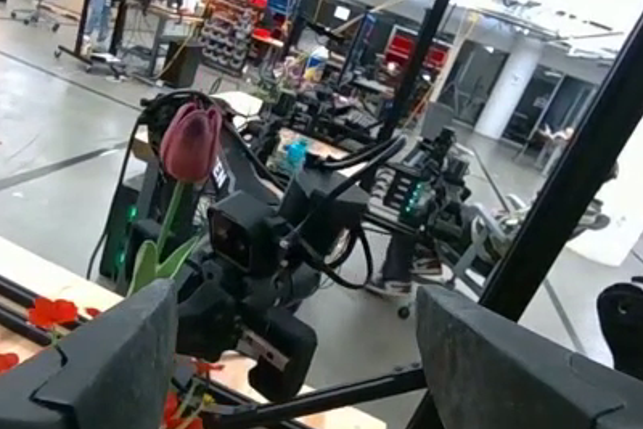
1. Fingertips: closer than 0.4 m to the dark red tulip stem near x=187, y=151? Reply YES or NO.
YES
